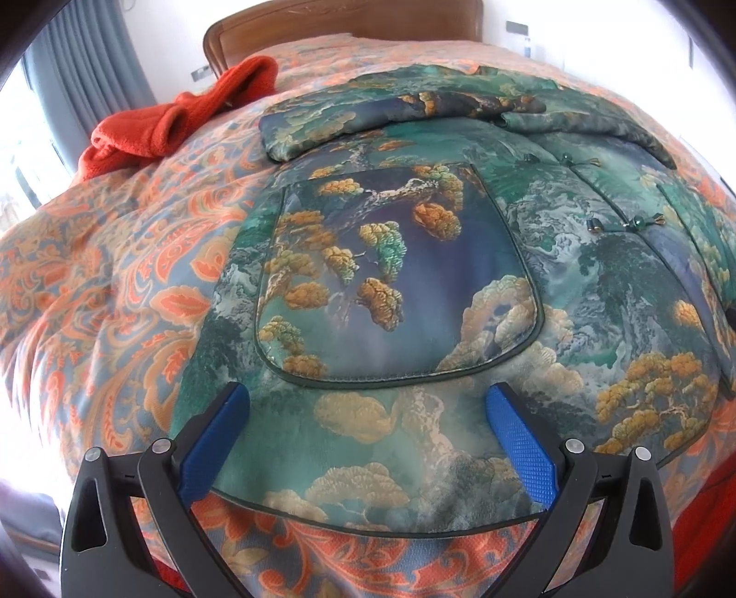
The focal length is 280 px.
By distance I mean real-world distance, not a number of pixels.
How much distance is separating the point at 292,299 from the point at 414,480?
0.088 metres

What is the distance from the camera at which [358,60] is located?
669 millimetres

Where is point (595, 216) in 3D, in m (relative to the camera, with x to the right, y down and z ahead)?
(0.124, -0.047, 0.110)

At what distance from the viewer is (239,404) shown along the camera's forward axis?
90 mm

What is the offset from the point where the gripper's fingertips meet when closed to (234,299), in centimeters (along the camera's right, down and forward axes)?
(-6.7, -3.7, 0.5)

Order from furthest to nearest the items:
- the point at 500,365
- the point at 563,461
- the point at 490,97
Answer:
1. the point at 490,97
2. the point at 500,365
3. the point at 563,461

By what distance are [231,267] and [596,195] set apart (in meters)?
0.226

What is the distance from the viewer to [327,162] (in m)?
0.191

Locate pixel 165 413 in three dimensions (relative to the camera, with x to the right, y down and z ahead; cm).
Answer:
(-10.7, 5.9, 11.6)

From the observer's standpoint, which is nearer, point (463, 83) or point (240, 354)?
point (240, 354)

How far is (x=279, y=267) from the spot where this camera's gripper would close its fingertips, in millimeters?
69

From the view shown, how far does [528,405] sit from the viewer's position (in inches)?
3.02

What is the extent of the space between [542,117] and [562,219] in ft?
0.692

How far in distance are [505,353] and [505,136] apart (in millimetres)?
198

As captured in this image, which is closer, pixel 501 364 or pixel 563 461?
pixel 563 461

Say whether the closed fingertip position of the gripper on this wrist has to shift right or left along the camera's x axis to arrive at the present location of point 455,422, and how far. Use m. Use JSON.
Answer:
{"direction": "right", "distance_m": 0.028}

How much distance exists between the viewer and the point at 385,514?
2.68 inches

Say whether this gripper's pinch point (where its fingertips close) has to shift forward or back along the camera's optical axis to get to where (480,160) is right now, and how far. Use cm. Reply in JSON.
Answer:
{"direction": "forward", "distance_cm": 2.7}

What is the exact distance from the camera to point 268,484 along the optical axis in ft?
0.258

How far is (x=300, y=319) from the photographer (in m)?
0.115

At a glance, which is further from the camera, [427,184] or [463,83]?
[463,83]

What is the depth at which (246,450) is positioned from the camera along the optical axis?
87 millimetres

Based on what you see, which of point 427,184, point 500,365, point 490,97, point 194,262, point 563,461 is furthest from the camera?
point 490,97

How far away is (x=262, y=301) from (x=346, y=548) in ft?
0.370

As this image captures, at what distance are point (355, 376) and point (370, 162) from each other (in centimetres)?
14.4

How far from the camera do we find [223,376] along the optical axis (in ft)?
0.350

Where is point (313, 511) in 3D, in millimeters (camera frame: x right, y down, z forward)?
(-17, 66, 72)
